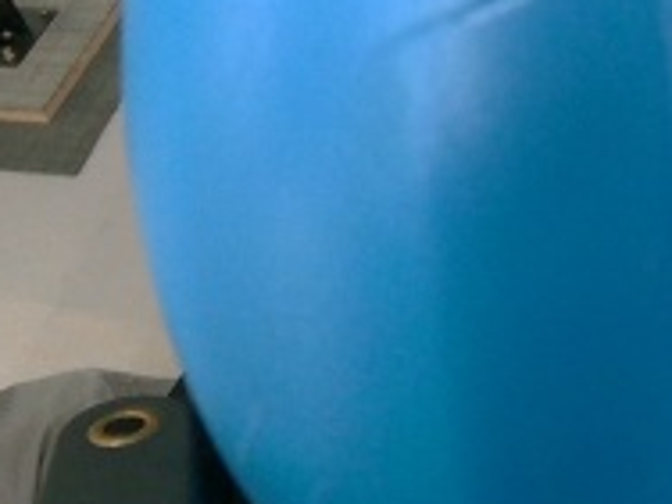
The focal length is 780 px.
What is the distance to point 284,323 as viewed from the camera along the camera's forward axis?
0.058 metres

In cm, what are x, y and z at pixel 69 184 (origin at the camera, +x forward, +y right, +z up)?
(138.6, -43.7, 11.5)

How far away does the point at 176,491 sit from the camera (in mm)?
72

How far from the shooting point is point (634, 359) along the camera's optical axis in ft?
0.161

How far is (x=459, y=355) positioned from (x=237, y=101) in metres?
0.024

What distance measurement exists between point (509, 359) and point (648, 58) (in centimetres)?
2.1

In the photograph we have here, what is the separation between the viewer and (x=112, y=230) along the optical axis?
1.304 metres

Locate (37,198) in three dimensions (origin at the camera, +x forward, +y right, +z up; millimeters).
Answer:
(1379, -486, 90)

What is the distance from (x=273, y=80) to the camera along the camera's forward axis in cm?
5.5

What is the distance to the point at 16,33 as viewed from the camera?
1.595 m

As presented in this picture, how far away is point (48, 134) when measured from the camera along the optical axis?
147.0 centimetres

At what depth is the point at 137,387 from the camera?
465 mm

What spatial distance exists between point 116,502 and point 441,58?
0.049m

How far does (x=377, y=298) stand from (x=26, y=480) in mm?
399

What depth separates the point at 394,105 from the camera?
50mm

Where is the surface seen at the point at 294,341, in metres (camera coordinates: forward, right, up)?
(0.058, -0.003, -0.007)

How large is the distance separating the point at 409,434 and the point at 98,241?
51.02 inches

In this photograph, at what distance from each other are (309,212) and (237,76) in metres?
0.011
